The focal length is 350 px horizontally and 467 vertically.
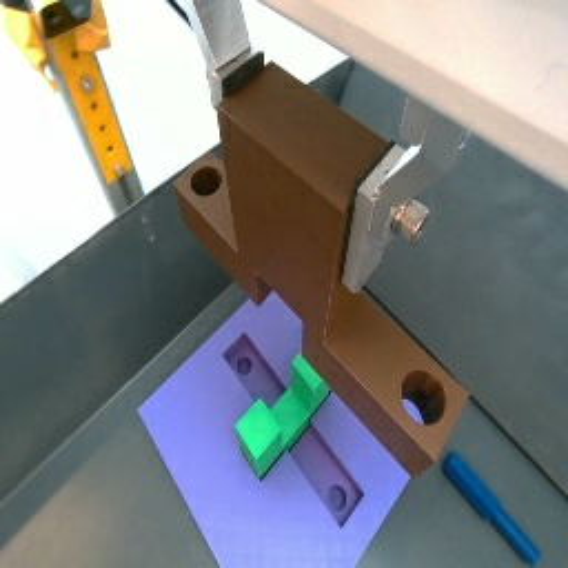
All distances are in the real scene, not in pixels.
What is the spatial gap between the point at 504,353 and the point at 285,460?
0.895ft

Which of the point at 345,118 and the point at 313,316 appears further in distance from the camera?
the point at 313,316

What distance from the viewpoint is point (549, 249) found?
0.37 metres

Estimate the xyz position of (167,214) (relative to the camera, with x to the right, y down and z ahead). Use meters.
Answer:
(-0.128, -0.061, 0.401)

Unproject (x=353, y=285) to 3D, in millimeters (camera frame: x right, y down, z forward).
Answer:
(28, 0, 129)

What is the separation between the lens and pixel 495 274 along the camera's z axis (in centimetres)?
40.2

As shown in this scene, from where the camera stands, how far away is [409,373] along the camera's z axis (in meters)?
0.16

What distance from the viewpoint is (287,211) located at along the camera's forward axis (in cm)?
12.8

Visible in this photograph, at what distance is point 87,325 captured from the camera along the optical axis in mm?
377

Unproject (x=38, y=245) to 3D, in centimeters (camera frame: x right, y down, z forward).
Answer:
(-25.6, -3.1, 36.8)

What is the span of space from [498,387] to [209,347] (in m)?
0.34

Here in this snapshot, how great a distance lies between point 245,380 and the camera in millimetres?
404

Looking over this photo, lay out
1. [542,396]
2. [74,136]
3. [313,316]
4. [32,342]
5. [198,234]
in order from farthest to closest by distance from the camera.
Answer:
[74,136] → [542,396] → [32,342] → [198,234] → [313,316]

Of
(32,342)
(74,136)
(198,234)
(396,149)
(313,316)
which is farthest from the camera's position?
(74,136)

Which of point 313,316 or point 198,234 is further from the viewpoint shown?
point 198,234

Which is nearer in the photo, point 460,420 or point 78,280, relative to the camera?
point 78,280

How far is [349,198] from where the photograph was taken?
0.11 metres

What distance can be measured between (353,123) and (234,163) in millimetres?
48

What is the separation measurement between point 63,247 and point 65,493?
0.20 meters

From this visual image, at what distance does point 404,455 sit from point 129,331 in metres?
0.35

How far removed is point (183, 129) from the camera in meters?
0.43

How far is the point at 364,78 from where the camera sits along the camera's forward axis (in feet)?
1.56

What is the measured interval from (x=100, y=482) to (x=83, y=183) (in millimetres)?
259
